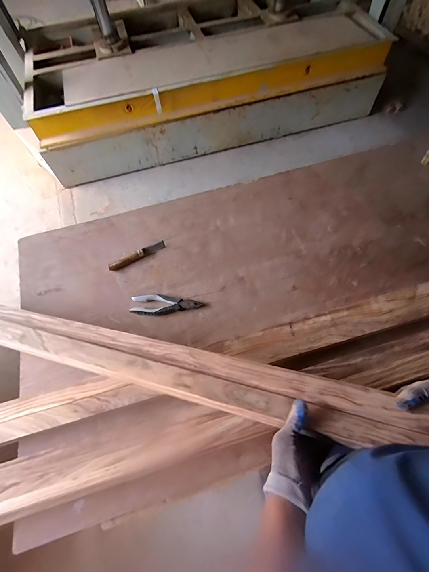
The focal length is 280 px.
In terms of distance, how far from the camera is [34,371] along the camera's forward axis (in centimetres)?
74.1

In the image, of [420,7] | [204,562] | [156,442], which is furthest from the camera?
[420,7]

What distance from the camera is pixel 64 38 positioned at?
1824mm

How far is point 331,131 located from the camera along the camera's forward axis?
199.4cm

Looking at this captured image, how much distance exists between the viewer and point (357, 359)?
1.996 ft

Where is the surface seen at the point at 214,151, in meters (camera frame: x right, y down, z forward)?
(0.001, -0.940, 1.948)

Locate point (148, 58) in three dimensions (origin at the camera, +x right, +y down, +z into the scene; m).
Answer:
(-0.391, -1.353, 1.658)

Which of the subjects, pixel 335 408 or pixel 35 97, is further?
pixel 35 97

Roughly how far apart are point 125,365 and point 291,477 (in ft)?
1.173

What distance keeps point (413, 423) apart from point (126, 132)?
1.928 metres

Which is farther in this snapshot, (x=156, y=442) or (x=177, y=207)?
(x=177, y=207)

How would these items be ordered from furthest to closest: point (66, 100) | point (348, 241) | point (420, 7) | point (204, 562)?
1. point (420, 7)
2. point (66, 100)
3. point (204, 562)
4. point (348, 241)

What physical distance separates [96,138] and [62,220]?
1.821 ft

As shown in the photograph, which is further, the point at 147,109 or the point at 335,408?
the point at 147,109

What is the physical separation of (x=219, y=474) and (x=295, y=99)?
6.573 ft

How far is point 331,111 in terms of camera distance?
6.086 ft

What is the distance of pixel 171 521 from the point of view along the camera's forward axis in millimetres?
1175

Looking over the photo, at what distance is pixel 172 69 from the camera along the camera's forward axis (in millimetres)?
1627

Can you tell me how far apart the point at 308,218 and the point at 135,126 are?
134.8 cm

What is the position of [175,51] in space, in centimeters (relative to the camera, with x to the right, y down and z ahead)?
(-23.4, -142.3, 168.7)

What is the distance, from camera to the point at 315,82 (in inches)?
65.59

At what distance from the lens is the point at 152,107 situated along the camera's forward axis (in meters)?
1.622

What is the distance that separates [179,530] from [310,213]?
1.361 meters
